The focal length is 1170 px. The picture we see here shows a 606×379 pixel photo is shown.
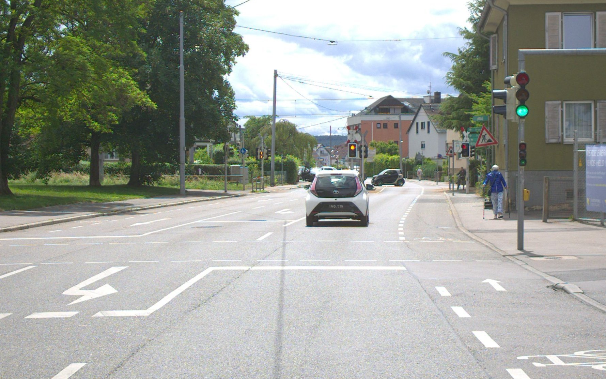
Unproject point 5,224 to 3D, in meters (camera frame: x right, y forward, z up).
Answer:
(-9.02, 35.40, -1.04)

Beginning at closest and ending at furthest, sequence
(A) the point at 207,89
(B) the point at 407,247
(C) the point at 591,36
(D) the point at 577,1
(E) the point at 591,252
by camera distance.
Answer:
(E) the point at 591,252, (B) the point at 407,247, (D) the point at 577,1, (C) the point at 591,36, (A) the point at 207,89

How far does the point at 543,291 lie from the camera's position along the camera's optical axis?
1491 cm

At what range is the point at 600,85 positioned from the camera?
118 ft

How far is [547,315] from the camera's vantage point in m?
12.5

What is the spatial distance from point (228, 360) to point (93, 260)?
1159 centimetres

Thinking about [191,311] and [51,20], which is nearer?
[191,311]

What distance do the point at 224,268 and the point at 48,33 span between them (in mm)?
37374

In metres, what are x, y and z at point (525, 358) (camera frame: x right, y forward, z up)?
(1.81, 9.50, -1.37)

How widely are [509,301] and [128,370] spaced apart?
19.3ft

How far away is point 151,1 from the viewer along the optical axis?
46.8m

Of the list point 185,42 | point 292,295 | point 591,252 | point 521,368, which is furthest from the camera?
point 185,42

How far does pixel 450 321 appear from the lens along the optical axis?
12033mm

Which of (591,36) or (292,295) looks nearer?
(292,295)

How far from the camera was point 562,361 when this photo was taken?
31.0ft

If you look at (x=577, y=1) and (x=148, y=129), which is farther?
(x=148, y=129)

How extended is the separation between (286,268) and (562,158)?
19624 millimetres

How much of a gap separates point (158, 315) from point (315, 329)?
2128 mm

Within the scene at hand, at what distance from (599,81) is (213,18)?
125ft

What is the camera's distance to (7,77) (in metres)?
47.7

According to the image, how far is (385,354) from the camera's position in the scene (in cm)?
986

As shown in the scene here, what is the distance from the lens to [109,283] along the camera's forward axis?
54.2 ft

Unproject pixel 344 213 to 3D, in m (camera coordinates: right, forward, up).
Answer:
(1.07, 29.92, -0.61)
